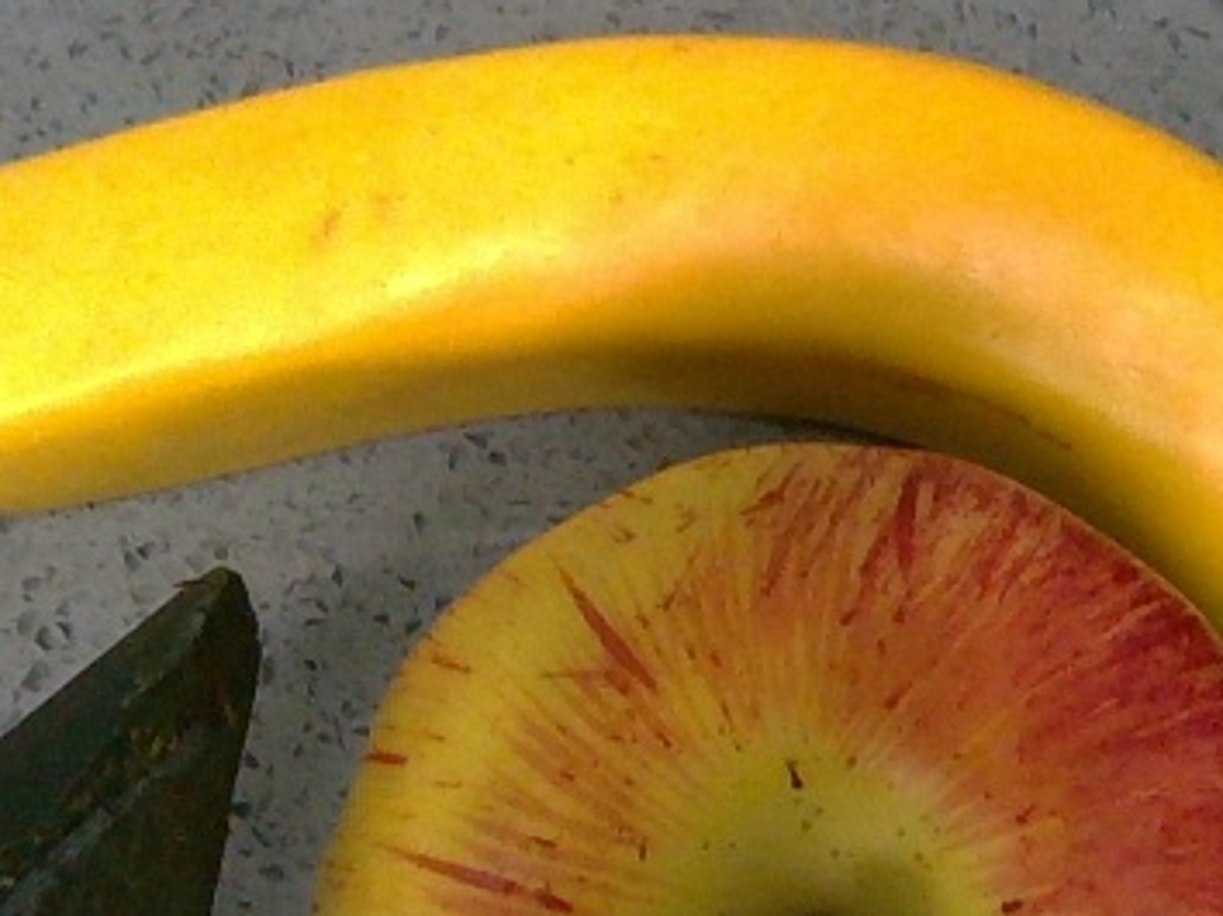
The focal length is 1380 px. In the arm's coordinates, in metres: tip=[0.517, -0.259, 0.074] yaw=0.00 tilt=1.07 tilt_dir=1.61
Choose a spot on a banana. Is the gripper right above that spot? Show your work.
Banana: at (903, 247)
Where the gripper would land: (804, 594)
Gap right in the picture ≈ 0.010 m
Gap up in the picture ≈ 0.037 m
Picture right, in the arm's axes = (cos(yaw), sin(yaw)) = (cos(0.00), sin(0.00)) = (1.000, 0.000)
Picture up, in the arm's axes = (-sin(yaw), cos(yaw)) = (0.000, 1.000)
Move = gap right * picture right + gap up * picture up = 0.010 * (1.000, 0.000) + 0.037 * (0.000, 1.000) = (0.010, 0.037) m
Target = tip + move = (0.517, -0.259) + (0.010, 0.037) = (0.527, -0.222) m
Length of the move = sqrt(0.010^2 + 0.037^2) = 0.038 m
Lined up (within 0.02 m)? 0.038 >= 0.02, so no
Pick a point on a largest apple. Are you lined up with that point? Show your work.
Largest apple: at (817, 782)
Where the gripper would land: (804, 594)
Gap right in the picture ≈ 0.000 m
Gap up in the picture ≈ -0.017 m
Picture right, in the arm's axes = (cos(yaw), sin(yaw)) = (cos(0.00), sin(0.00)) = (1.000, 0.000)
Picture up, in the arm's axes = (-sin(yaw), cos(yaw)) = (0.000, 1.000)
Move = gap right * picture right + gap up * picture up = 0.000 * (1.000, 0.000) + (-0.017) * (0.000, 1.000) = (0.000, -0.017) m
Target = tip + move = (0.517, -0.259) + (0.000, -0.017) = (0.517, -0.276) m
Length of the move = sqrt(0.000^2 + (-0.017)^2) = 0.017 m
Lined up (within 0.02 m)? 0.017 < 0.02, so yes
